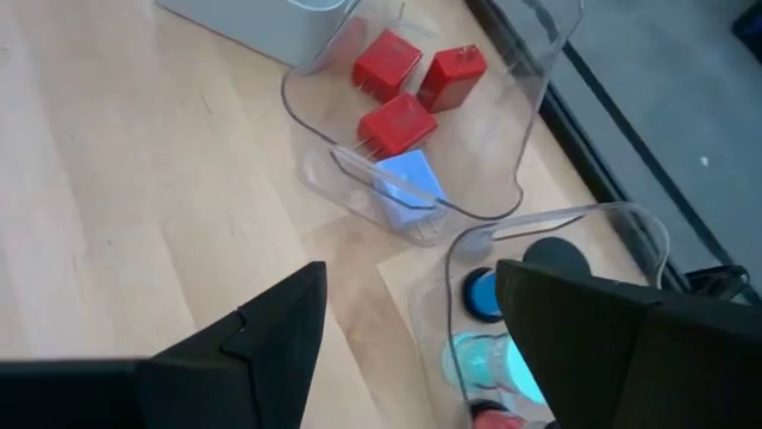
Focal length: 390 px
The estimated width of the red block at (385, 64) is 4.5cm.
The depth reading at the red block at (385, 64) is 35.5cm.
